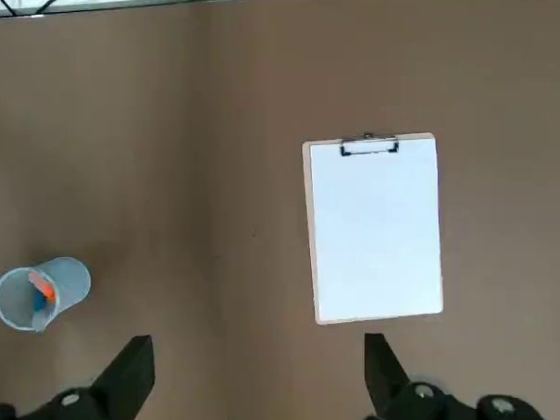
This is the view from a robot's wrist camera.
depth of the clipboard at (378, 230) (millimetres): 601
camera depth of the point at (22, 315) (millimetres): 522
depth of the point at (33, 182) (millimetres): 586
